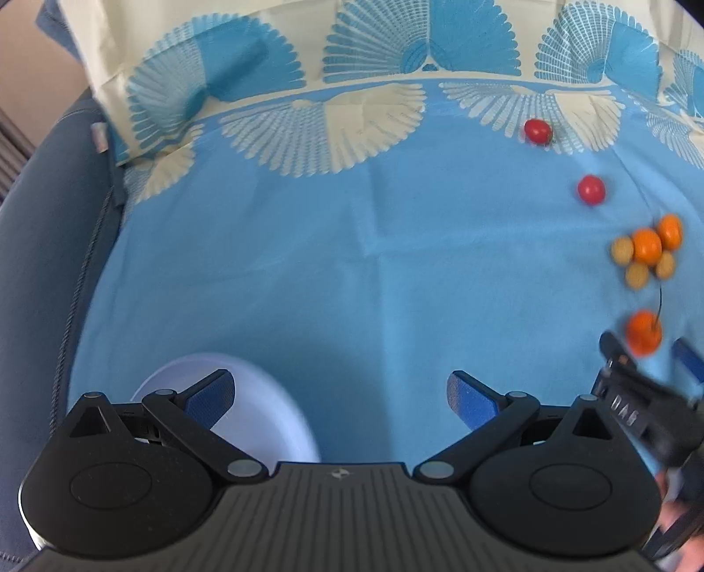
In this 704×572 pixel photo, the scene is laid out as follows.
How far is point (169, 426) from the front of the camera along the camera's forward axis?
0.236ft

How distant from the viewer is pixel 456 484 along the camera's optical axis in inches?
2.21

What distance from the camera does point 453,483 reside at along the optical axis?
0.183ft

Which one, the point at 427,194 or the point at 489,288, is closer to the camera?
the point at 489,288

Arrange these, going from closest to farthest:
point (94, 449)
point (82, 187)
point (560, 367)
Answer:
point (94, 449) → point (560, 367) → point (82, 187)

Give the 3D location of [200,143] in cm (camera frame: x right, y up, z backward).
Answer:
(-19.1, 20.2, -37.5)

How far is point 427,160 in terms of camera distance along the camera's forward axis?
1.035 feet

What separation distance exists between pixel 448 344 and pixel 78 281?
17.12 inches

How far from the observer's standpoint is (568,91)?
1.016 feet

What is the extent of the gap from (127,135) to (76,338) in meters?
0.299

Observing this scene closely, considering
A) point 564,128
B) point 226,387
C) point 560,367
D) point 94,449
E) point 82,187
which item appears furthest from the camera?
point 82,187

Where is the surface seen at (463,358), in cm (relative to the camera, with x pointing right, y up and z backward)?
(9.2, -4.8, -23.4)

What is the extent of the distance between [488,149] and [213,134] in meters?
0.340

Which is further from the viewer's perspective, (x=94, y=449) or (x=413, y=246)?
(x=413, y=246)

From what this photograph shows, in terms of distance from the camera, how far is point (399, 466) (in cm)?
6.1

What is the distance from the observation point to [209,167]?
361 mm

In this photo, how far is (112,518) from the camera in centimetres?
3.6

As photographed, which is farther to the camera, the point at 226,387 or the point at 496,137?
the point at 496,137

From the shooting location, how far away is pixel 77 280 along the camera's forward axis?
1.054 ft

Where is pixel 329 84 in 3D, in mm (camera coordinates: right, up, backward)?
(-19, 282, -376)

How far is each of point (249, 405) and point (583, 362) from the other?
271mm

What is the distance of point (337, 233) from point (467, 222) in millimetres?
121

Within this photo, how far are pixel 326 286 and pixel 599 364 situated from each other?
0.807 feet
